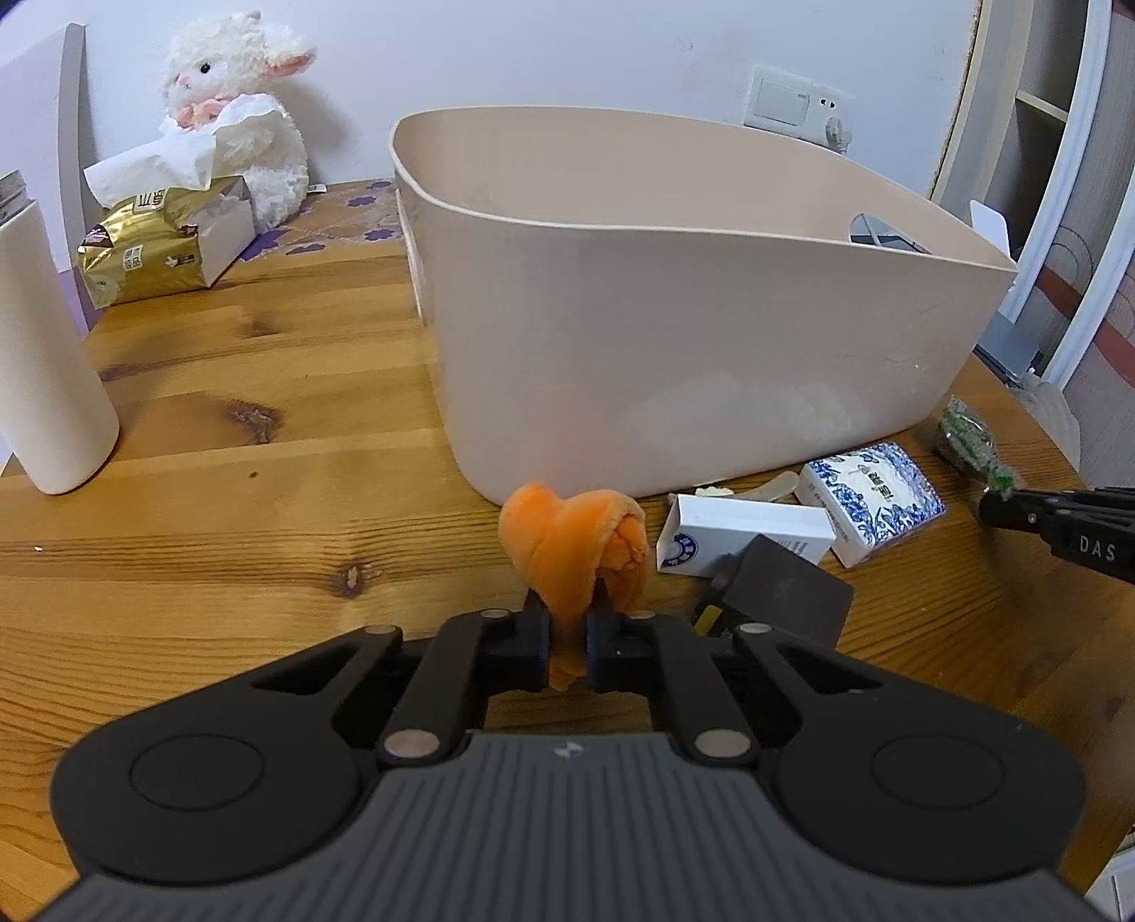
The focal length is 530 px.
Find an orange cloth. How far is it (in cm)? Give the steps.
Location: (572, 547)
Edge pixels: (534, 591), (651, 551)
Size in the image = √((651 − 534)² + (591 − 551)²) = 124 px
Physical size ≈ 3.1 cm
Distance = focal length × physical size / size in the image = 530 × 3.1 / 124 = 13.2 cm
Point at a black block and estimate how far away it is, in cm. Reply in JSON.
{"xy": [781, 603], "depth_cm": 14.6}
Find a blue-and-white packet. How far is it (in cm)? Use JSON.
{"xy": [873, 497], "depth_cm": 19.4}
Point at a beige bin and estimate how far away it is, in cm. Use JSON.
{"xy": [710, 355], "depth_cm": 14.6}
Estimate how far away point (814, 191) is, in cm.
31.5
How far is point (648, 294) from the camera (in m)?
0.124
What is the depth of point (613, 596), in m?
0.130
